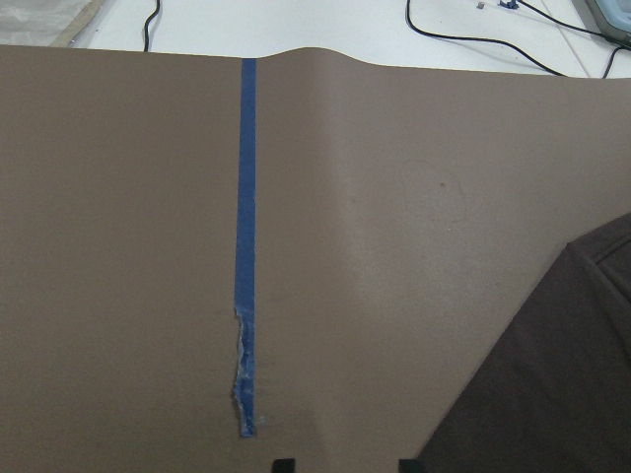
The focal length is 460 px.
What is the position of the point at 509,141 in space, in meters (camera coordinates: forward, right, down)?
(0.315, 0.133, -0.067)

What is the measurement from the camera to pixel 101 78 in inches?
12.05

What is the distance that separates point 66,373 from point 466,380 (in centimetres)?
18.2

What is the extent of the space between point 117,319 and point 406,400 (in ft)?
0.459

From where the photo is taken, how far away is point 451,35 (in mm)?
573

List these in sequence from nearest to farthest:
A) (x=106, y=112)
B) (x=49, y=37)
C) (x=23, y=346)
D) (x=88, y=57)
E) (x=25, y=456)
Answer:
(x=25, y=456) → (x=23, y=346) → (x=106, y=112) → (x=88, y=57) → (x=49, y=37)

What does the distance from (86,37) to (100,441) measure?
44.8 centimetres

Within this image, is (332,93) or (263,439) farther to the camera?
(332,93)

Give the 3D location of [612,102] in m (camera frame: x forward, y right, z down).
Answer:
(0.353, 0.230, -0.106)

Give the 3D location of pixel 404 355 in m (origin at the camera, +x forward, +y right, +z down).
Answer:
(0.222, 0.043, 0.056)

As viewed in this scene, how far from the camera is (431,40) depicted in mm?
561

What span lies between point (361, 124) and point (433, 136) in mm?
49

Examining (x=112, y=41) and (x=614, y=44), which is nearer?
(x=112, y=41)

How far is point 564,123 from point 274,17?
0.367 m

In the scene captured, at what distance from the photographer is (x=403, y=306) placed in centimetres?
23.7

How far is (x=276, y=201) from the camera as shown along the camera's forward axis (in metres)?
0.265

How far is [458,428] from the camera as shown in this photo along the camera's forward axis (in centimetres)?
20.6

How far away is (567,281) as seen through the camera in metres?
0.256

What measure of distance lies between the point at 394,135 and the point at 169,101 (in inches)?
5.93

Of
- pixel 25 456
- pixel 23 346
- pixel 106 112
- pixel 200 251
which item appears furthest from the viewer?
pixel 106 112

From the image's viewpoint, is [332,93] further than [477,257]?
Yes

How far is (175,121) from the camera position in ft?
0.955

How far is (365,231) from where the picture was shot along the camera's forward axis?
0.260 meters
